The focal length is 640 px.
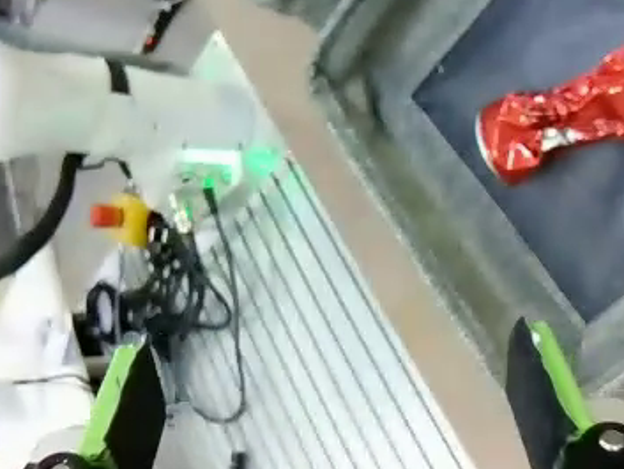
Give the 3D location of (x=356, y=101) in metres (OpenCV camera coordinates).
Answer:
(0.032, -0.094, 0.455)

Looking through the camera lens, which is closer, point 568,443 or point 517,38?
point 568,443

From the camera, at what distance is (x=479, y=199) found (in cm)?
41.4

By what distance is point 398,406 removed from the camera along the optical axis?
641 millimetres

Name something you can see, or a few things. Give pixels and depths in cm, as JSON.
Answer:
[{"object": "crushed red can", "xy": [591, 108], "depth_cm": 32.3}]

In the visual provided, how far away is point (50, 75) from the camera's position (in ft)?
2.038

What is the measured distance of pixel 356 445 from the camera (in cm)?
68.0

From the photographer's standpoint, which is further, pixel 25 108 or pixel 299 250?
pixel 299 250

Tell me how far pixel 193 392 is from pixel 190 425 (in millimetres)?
52

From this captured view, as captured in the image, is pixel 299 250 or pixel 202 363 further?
pixel 202 363

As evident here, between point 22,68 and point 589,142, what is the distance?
0.515 m

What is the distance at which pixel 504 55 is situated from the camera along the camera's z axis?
0.401 m

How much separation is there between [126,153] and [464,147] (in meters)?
0.445

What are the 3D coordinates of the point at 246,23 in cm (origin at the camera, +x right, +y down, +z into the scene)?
(-6.4, -20.3, 60.4)

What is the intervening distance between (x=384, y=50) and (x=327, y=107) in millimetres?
67

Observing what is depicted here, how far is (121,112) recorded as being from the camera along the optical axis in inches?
27.15

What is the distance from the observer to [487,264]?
405 mm

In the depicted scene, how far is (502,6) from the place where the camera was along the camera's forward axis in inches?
15.72
